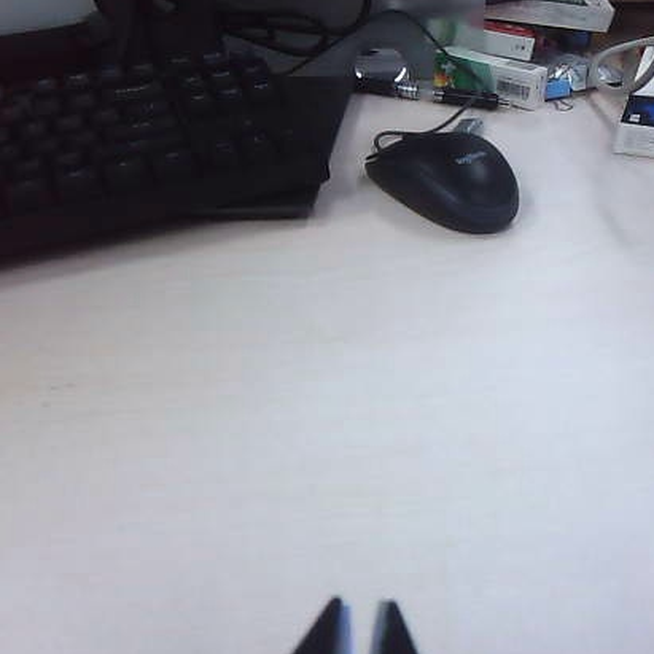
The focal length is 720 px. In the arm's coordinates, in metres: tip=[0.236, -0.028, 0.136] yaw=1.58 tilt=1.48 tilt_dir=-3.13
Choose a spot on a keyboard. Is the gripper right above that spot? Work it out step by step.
Keyboard: pixel (101, 136)
Spot straight below the gripper: below the image
Offset right in the image: about -0.181 m
Offset up in the image: about 0.334 m
Image right, in the arm's axes = (cos(yaw), sin(yaw)) = (cos(1.58), sin(1.58)) = (-0.009, 1.000)
Image up, in the arm's axes = (-sin(yaw), cos(yaw)) = (-1.000, -0.009)
Move = offset right * image right + offset up * image up = -0.181 * (-0.009, 1.000) + 0.334 * (-1.000, -0.009) = (-0.332, -0.184) m
Goal = tip + move = (0.236, -0.028) + (-0.332, -0.184) = (-0.096, -0.212) m
Length of the move = sqrt((-0.332)^2 + (-0.184)^2) = 0.380 m
Lined up (within 0.02 m)? 0.380 >= 0.02, so no
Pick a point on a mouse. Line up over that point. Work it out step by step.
Mouse: pixel (446, 180)
Spot straight below the gripper: below the image
Offset right in the image: about 0.011 m
Offset up in the image: about 0.321 m
Image right, in the arm's axes = (cos(yaw), sin(yaw)) = (cos(1.58), sin(1.58)) = (-0.009, 1.000)
Image up, in the arm's axes = (-sin(yaw), cos(yaw)) = (-1.000, -0.009)
Move = offset right * image right + offset up * image up = 0.011 * (-0.009, 1.000) + 0.321 * (-1.000, -0.009) = (-0.321, 0.008) m
Goal = tip + move = (0.236, -0.028) + (-0.321, 0.008) = (-0.085, -0.020) m
Length of the move = sqrt((-0.321)^2 + 0.008^2) = 0.321 m
Already lined up (within 0.02 m)? 0.321 >= 0.02, so no
